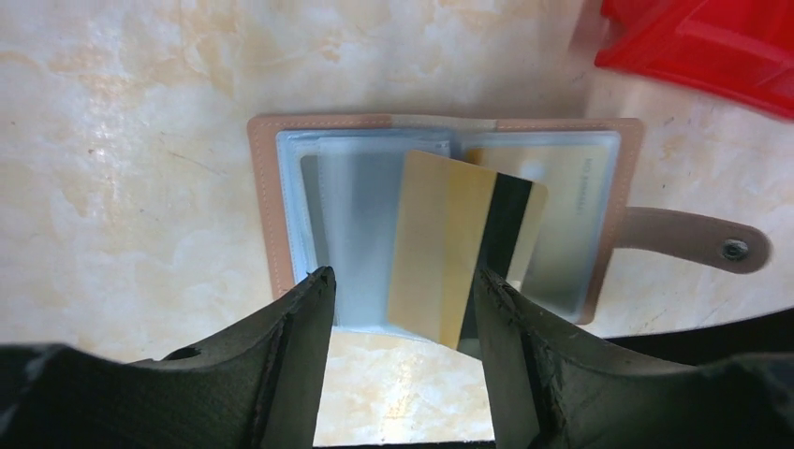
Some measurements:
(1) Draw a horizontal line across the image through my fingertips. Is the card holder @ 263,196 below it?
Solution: no
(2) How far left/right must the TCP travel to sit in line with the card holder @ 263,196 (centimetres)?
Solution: 6.2 cm left
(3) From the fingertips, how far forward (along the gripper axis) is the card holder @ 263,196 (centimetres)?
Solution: 4.2 cm
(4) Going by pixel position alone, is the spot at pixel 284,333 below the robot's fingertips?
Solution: yes
